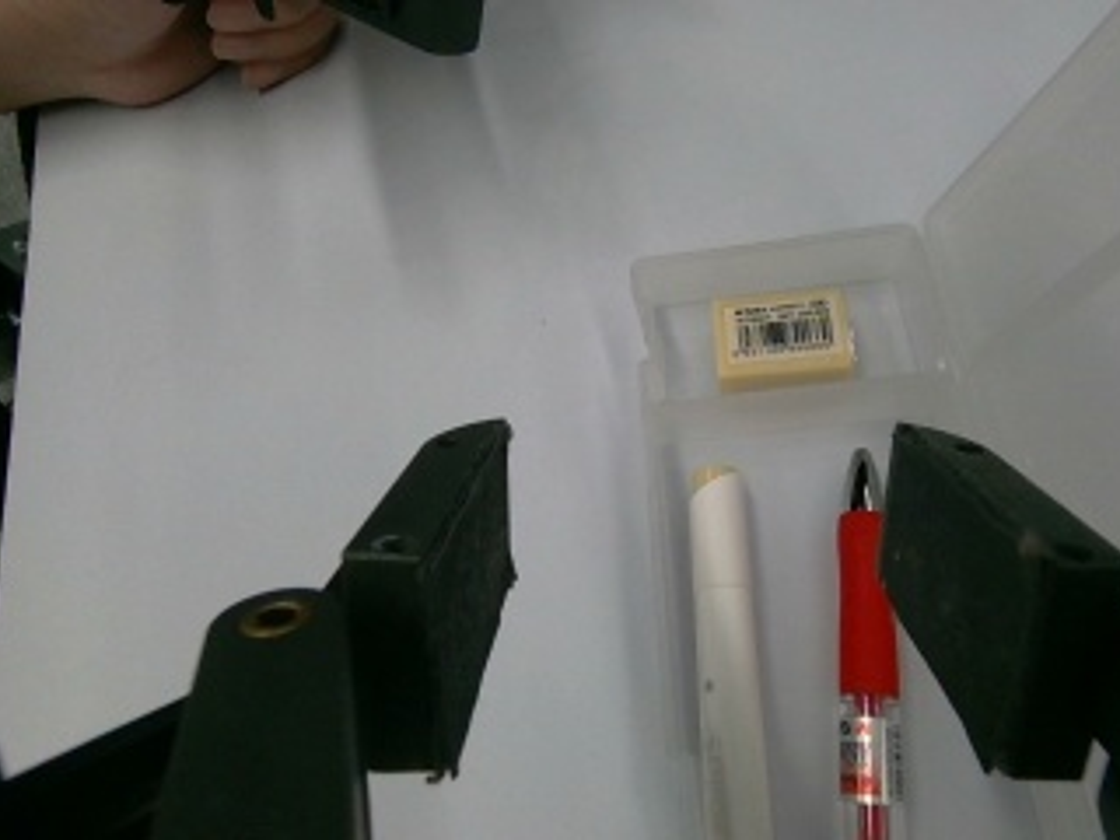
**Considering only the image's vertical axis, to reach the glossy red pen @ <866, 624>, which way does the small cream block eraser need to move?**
Down

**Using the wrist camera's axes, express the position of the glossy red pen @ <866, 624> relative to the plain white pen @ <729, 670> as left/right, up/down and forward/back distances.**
1.1 inches to the right, 0.3 inches up and 0.1 inches forward

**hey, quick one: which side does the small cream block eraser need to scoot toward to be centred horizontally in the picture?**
Left

